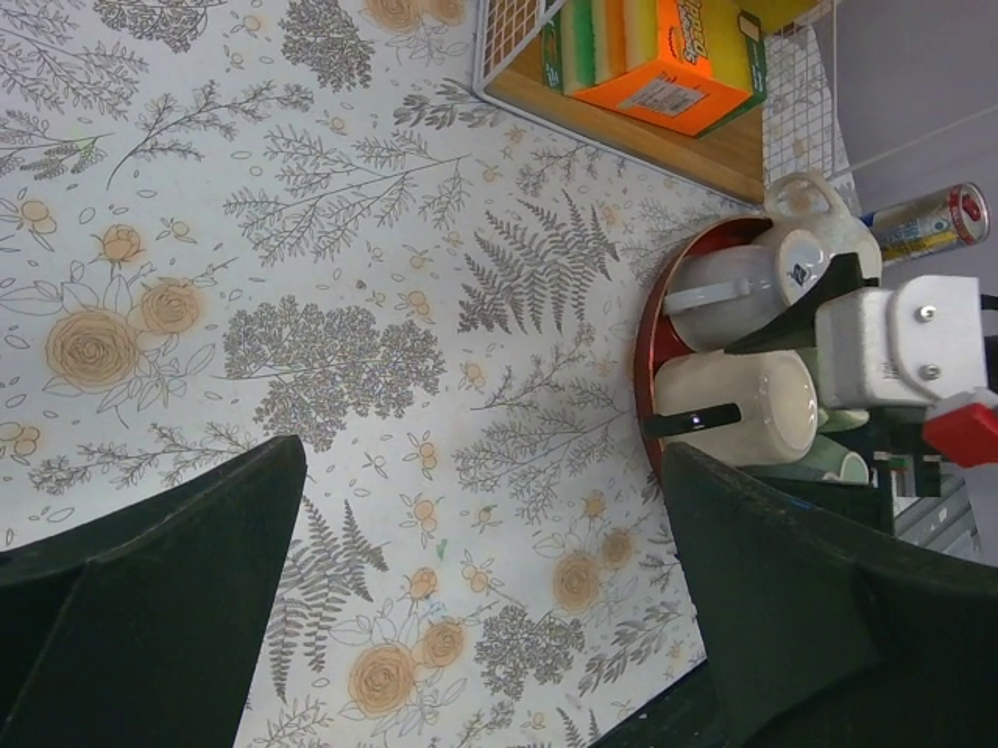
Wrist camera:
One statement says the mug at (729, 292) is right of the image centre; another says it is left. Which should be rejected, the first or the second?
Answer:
The second.
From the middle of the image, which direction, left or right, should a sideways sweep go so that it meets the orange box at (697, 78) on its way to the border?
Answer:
Right.
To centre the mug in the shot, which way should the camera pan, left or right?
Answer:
Right.
